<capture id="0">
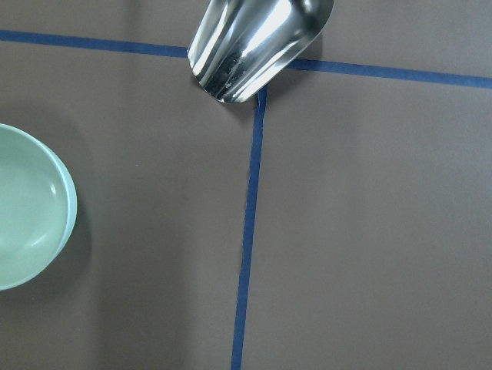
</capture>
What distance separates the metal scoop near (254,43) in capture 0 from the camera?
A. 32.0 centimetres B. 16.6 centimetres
A
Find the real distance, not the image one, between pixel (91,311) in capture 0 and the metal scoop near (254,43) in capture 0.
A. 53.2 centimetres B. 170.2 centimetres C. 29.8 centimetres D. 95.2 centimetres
C
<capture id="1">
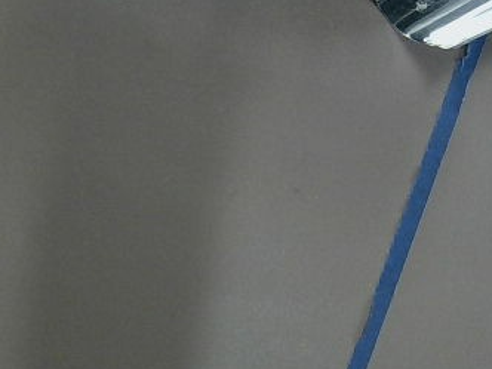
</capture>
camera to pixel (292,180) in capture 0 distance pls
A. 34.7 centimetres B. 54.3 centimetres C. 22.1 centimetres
A
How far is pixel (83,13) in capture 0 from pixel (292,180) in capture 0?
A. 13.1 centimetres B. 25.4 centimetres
B
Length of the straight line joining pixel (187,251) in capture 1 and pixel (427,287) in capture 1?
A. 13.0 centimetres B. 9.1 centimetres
A
